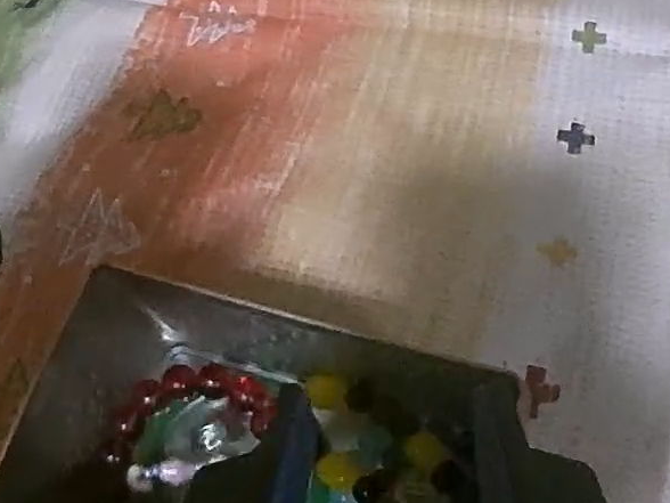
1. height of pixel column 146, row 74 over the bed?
Its height is 0.0 cm.
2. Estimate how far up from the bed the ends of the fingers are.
The drop is 11.0 cm.
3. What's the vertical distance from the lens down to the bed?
It's 24.0 cm up.
